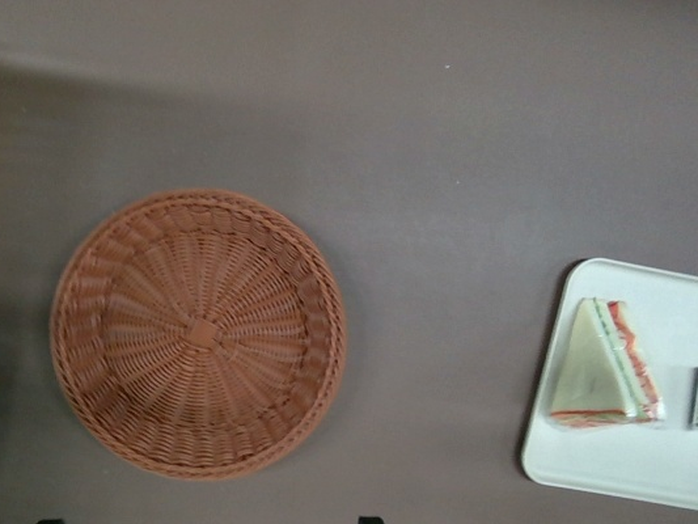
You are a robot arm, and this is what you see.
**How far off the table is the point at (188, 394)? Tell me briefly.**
It's 0.7 inches up.

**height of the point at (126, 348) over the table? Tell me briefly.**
Its height is 0.7 inches.

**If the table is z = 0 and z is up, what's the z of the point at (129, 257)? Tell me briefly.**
It's 0.8 inches up.

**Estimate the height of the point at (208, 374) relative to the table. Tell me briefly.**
Its height is 0.6 inches.

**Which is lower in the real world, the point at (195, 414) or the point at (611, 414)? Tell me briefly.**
It's the point at (195, 414).

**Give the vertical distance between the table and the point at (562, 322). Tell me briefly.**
It's 0.0 inches up.

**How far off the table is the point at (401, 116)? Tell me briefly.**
Its height is 0.0 inches.

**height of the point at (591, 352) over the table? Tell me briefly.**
It's 0.9 inches up.

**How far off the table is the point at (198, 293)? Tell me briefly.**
Its height is 0.6 inches.

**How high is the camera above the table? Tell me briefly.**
It's 21.9 inches up.

